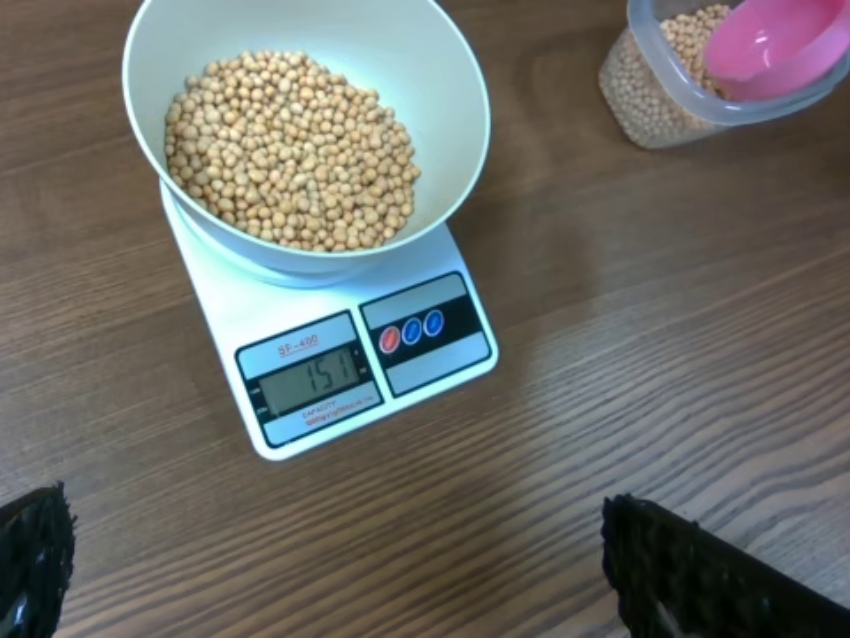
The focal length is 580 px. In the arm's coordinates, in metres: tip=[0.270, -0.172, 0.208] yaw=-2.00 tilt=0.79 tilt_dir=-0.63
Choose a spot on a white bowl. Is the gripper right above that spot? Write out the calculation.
White bowl: at (392, 43)
Going straight down, the gripper lands at: (268, 509)
Error right in the picture ~ 0.051 m
Error up in the picture ~ 0.242 m
Picture right, in the arm's axes = (cos(yaw), sin(yaw)) = (cos(-2.00), sin(-2.00)) = (-0.416, -0.909)
Picture up, in the arm's axes = (-sin(yaw), cos(yaw)) = (0.909, -0.416)
Move = error right * picture right + error up * picture up = 0.051 * (-0.416, -0.909) + 0.242 * (0.909, -0.416) = (0.199, -0.147) m
New position = tip + move = (0.270, -0.172) + (0.199, -0.147) = (0.469, -0.319) m
Distance to move = sqrt(0.199**2 + (-0.147)**2) = 0.247 m
Lined up (within 0.02 m)? 0.247 >= 0.02, so no
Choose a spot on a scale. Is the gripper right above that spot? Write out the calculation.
Scale: at (344, 348)
Going straight down, the gripper lands at: (268, 509)
Error right in the picture ~ 0.036 m
Error up in the picture ~ 0.085 m
Picture right, in the arm's axes = (cos(yaw), sin(yaw)) = (cos(-2.00), sin(-2.00)) = (-0.416, -0.909)
Picture up, in the arm's axes = (-sin(yaw), cos(yaw)) = (0.909, -0.416)
Move = error right * picture right + error up * picture up = 0.036 * (-0.416, -0.909) + 0.085 * (0.909, -0.416) = (0.062, -0.068) m
New position = tip + move = (0.270, -0.172) + (0.062, -0.068) = (0.332, -0.240) m
Distance to move = sqrt(0.062**2 + (-0.068)**2) = 0.092 m
Lined up (within 0.02 m)? 0.092 >= 0.02, so no
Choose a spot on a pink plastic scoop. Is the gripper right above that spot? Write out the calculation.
Pink plastic scoop: at (781, 38)
Going straight down, the gripper lands at: (268, 509)
Error right in the picture ~ 0.296 m
Error up in the picture ~ 0.278 m
Picture right, in the arm's axes = (cos(yaw), sin(yaw)) = (cos(-2.00), sin(-2.00)) = (-0.416, -0.909)
Picture up, in the arm's axes = (-sin(yaw), cos(yaw)) = (0.909, -0.416)
Move = error right * picture right + error up * picture up = 0.296 * (-0.416, -0.909) + 0.278 * (0.909, -0.416) = (0.130, -0.385) m
New position = tip + move = (0.270, -0.172) + (0.130, -0.385) = (0.400, -0.557) m
Distance to move = sqrt(0.130**2 + (-0.385)**2) = 0.406 m
Lined up (within 0.02 m)? 0.406 >= 0.02, so no
